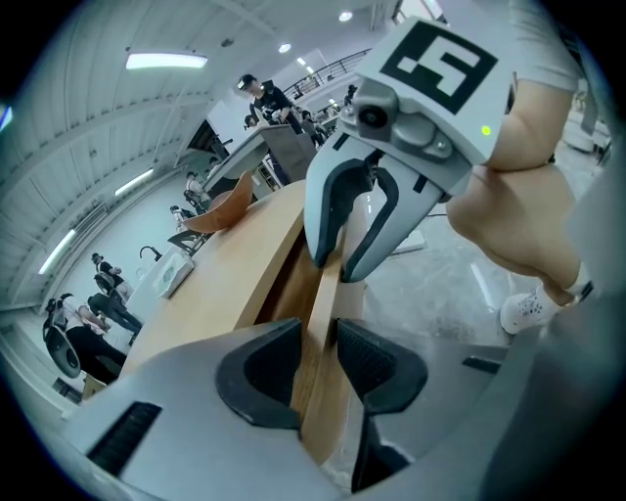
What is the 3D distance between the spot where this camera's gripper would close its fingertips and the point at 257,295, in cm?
6.1

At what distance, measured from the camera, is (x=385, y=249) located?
0.098m

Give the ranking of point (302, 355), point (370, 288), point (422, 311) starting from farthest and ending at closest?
1. point (370, 288)
2. point (422, 311)
3. point (302, 355)

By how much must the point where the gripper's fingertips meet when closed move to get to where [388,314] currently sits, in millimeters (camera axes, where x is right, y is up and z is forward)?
(244, -177, 348)

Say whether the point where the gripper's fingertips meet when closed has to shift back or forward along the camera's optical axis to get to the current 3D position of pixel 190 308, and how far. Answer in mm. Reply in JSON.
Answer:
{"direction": "forward", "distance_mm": 34}

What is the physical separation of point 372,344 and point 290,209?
194 mm

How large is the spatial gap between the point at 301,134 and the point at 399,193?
1.503 metres

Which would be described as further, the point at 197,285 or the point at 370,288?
the point at 370,288

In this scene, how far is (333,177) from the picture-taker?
0.104m

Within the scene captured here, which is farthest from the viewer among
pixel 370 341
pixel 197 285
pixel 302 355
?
pixel 197 285

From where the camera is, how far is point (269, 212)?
0.845 ft

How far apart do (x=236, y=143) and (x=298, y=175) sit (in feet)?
10.179

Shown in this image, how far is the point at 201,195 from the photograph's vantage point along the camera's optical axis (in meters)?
2.734

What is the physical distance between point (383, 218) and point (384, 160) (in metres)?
0.040

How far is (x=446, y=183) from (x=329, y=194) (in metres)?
0.082

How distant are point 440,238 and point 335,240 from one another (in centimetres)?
70.0

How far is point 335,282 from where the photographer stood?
0.388 ft

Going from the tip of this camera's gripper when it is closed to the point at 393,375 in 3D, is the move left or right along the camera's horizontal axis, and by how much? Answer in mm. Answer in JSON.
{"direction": "right", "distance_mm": 21}

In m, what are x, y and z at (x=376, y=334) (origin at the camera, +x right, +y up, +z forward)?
(0.032, -0.047, 0.070)

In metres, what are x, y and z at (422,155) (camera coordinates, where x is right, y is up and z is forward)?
(0.066, 0.058, 0.071)

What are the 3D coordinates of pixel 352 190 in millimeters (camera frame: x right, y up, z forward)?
(33, 53, 127)

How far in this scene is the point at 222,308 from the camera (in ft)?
0.395

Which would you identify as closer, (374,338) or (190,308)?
(374,338)

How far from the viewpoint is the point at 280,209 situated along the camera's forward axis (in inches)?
9.31

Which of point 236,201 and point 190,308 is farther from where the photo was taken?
point 236,201

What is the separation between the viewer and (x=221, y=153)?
0.834 metres

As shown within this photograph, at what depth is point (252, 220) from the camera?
0.279 meters
